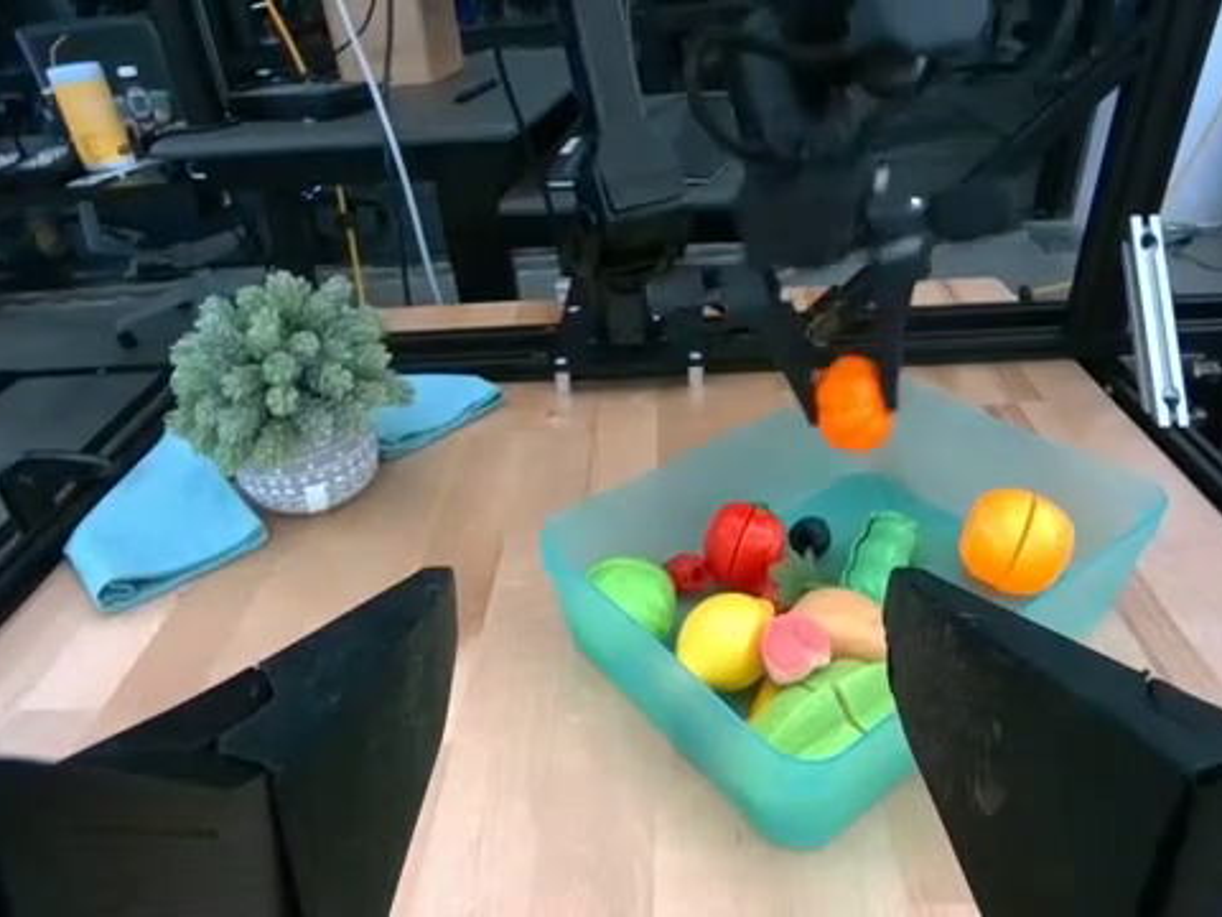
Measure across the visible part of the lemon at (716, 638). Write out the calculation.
True span ~ 3.6 cm
Edge pixels: (681, 633), (759, 646)
Apparent span = sqrt((759 - 681)**2 + (646 - 633)**2) = 79 px
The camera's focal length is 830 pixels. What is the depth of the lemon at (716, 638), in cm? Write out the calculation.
Distance from the camera = focal length * true span / apparent span = 830 * 3.6 / 79 = 37.8 cm
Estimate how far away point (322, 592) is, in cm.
47.8
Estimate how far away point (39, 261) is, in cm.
335.8
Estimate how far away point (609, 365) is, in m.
0.663
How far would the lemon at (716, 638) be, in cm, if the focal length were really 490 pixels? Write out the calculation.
Distance from the camera = focal length * true span / apparent span = 490 * 3.6 / 79 = 22.3 cm
